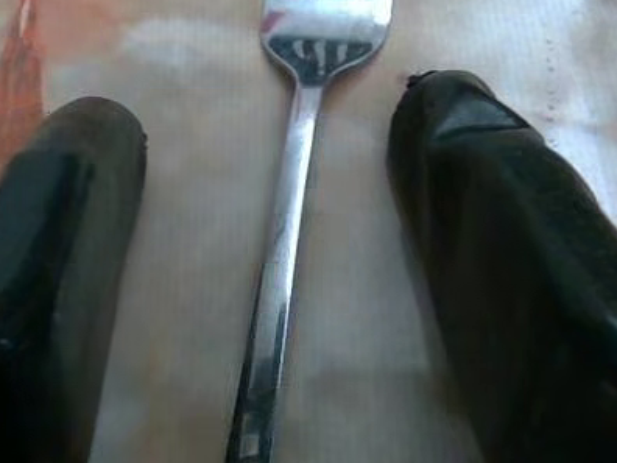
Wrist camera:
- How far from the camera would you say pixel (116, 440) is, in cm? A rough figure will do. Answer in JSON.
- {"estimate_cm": 9}
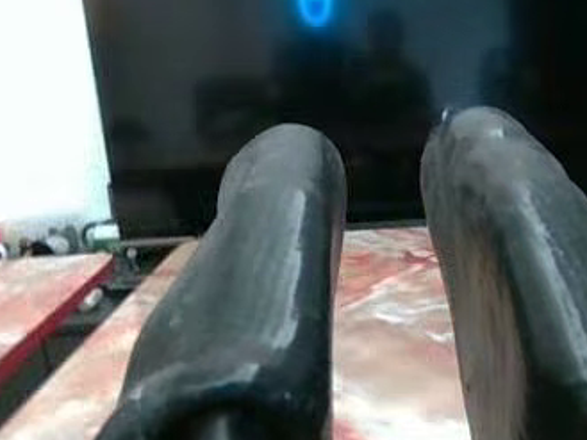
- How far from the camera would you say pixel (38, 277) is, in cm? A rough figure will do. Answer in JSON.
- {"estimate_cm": 94}
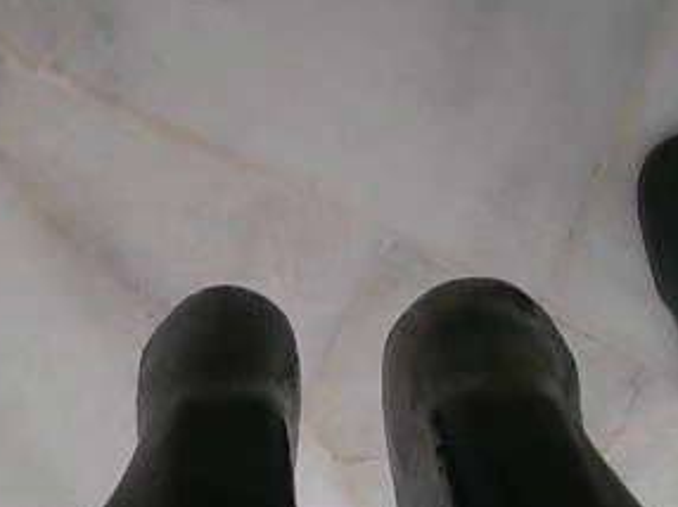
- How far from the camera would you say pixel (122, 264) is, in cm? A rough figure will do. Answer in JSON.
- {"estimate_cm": 66}
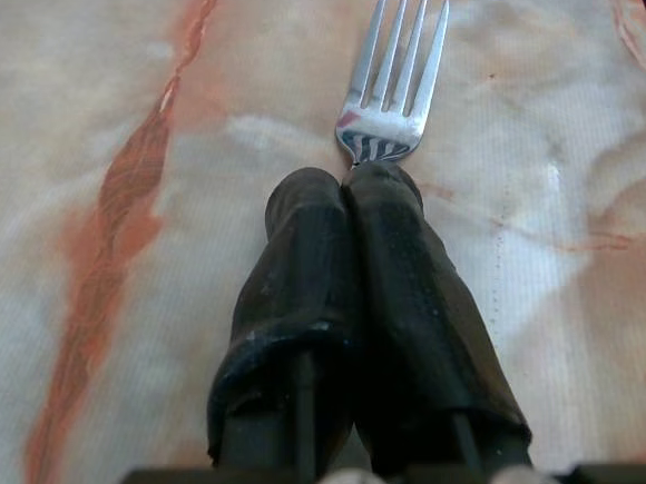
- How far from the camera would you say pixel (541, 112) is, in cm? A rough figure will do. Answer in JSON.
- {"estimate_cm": 13}
